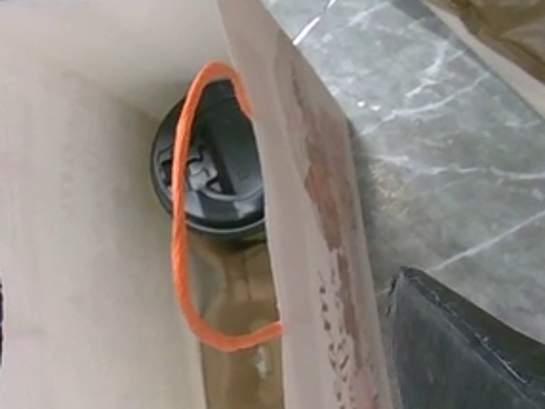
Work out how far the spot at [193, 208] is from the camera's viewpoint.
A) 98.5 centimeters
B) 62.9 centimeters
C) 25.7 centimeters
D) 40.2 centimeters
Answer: D
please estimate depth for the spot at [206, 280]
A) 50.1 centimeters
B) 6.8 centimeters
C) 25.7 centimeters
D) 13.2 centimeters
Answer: A
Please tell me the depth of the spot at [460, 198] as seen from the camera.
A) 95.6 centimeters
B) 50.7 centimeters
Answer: B
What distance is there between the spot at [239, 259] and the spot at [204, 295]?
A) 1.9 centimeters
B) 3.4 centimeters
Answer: B
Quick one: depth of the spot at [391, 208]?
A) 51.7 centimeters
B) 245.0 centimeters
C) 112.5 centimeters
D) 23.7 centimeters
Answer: A
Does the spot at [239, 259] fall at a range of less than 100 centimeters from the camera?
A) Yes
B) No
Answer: A
